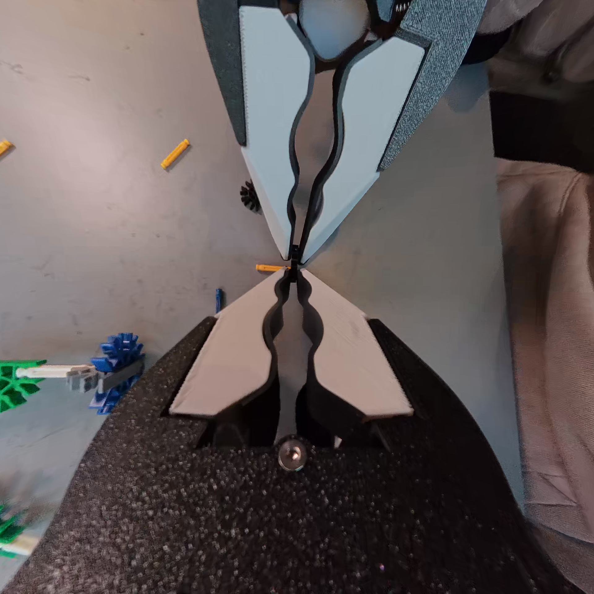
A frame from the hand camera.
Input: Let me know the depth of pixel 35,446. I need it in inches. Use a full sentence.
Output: The estimated depth of pixel 35,446 from the camera is 5.1 inches.
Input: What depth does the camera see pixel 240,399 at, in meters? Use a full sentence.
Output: Relative to the camera, pixel 240,399 sits at a depth of 0.067 meters.
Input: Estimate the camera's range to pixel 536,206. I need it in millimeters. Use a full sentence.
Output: The camera sees pixel 536,206 at a depth of 201 millimeters.
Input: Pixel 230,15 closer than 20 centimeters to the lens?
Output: yep
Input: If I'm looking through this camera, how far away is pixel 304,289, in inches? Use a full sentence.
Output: Looking through the camera, pixel 304,289 is about 4.8 inches away.
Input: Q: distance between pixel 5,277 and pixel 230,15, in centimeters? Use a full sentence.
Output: Measured in 3D, the distance from pixel 5,277 to pixel 230,15 is 17.5 centimeters.
